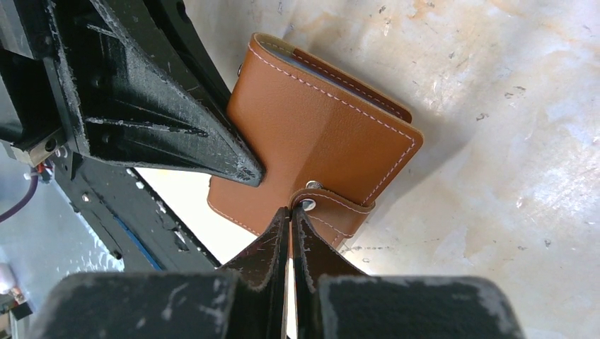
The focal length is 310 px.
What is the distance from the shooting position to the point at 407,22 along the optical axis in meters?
0.13

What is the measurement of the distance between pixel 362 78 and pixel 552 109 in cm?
7.3

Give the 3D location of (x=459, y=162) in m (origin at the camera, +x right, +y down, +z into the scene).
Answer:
(0.067, -0.004, 0.127)

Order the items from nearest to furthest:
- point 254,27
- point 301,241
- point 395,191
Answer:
point 301,241
point 395,191
point 254,27

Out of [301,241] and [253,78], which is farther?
[253,78]

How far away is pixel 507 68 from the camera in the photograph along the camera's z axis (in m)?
0.11

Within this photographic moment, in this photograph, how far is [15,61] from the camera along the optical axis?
0.11 meters

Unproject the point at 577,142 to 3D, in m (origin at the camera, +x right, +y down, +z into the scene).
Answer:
(0.096, -0.010, 0.105)

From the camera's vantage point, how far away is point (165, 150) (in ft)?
0.49

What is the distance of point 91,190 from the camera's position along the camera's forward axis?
31.7 centimetres

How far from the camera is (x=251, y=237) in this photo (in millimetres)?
209

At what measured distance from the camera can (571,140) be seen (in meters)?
0.11

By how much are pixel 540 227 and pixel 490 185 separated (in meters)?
0.02

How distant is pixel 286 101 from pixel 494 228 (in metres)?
0.10

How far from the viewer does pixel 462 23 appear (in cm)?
11.5

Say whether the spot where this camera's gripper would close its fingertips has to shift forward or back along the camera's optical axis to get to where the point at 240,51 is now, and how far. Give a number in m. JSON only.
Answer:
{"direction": "forward", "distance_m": 0.028}

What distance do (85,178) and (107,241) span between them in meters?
0.07

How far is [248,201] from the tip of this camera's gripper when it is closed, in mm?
29

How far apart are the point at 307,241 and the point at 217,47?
141 mm

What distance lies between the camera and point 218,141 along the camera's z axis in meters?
0.14

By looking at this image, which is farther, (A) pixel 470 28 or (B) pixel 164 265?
(B) pixel 164 265

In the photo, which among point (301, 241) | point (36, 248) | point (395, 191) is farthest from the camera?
point (36, 248)

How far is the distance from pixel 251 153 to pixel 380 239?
78mm

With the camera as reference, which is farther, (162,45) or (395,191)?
(395,191)

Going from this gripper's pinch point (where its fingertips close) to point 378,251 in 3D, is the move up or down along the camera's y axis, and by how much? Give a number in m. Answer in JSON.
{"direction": "down", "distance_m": 0.021}

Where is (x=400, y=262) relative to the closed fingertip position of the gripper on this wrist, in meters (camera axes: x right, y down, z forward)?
(0.054, 0.025, 0.004)

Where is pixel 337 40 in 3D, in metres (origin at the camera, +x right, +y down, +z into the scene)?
(0.017, -0.062, 0.144)
